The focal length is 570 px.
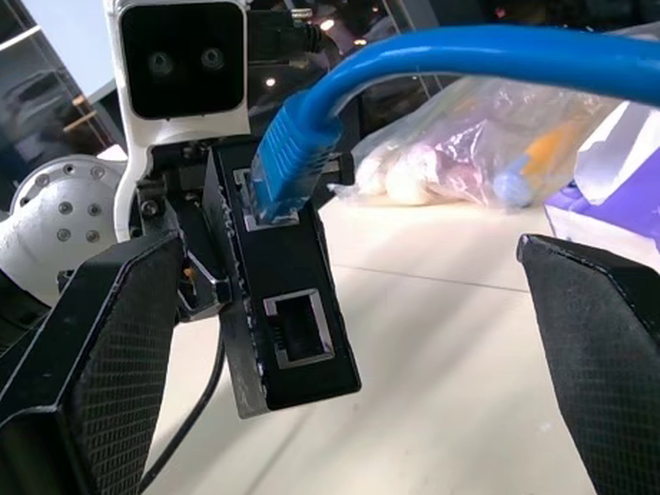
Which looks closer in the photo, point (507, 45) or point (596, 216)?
point (507, 45)

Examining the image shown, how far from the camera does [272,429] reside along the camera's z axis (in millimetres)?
387

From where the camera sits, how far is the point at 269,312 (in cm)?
12.2

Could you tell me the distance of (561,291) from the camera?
0.089 metres

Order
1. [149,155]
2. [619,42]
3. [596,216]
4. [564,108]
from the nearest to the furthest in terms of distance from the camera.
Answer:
[619,42] < [149,155] < [596,216] < [564,108]

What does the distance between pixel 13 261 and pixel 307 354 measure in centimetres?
15.6

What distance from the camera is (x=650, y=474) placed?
68 millimetres

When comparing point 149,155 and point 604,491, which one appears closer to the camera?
point 604,491

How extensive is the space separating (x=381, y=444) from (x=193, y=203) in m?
0.212

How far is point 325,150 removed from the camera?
92 mm

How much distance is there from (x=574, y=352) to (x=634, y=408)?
0.051 ft

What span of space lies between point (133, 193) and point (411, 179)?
414mm

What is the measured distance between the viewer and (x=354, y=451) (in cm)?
33.4

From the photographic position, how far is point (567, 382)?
0.288ft

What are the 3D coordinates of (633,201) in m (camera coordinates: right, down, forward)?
(0.168, -0.026, 0.319)

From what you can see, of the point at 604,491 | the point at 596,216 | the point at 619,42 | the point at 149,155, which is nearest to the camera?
the point at 619,42

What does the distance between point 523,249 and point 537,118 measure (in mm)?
479

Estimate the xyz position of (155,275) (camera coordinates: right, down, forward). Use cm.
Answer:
(-2.6, 0.4, 8.6)

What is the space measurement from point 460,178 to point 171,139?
15.23 inches

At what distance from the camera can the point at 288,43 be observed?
0.187 metres

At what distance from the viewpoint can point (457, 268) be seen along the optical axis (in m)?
0.451

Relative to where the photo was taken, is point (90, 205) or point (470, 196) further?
point (470, 196)

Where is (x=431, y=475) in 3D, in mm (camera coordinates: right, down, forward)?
(51, 114, 291)
